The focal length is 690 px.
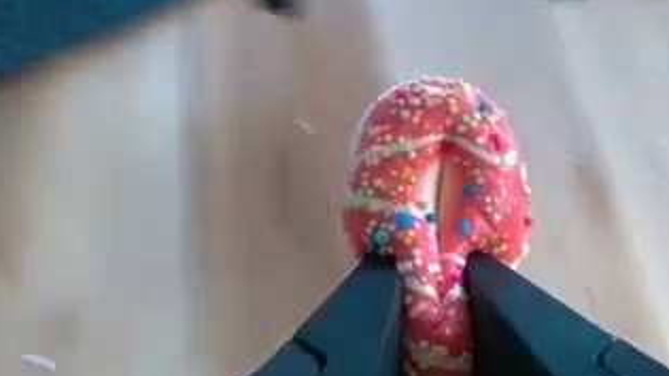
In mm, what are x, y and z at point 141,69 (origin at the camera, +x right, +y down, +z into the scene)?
(-45, -28, 162)

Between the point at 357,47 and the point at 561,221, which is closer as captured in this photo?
the point at 561,221

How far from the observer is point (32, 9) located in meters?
0.17

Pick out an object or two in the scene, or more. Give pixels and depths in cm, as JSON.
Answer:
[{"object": "red sprinkled donut", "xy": [436, 224], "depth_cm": 10.6}]

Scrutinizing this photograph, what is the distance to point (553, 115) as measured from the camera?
159 millimetres

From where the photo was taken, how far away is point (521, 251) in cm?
11.0

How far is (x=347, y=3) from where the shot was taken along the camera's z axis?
0.570 feet

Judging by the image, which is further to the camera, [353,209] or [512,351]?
[353,209]

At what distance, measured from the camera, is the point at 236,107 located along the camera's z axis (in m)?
0.16

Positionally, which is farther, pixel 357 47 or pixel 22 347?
pixel 357 47

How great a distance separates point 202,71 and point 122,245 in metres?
0.05

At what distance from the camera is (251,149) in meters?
0.15

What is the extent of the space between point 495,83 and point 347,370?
110mm

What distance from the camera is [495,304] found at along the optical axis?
0.09 m

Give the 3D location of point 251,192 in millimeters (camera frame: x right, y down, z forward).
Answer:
(-17, 1, 147)

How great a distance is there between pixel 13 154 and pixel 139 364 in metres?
0.06

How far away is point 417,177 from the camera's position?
0.350ft

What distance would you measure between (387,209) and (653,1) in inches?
4.69
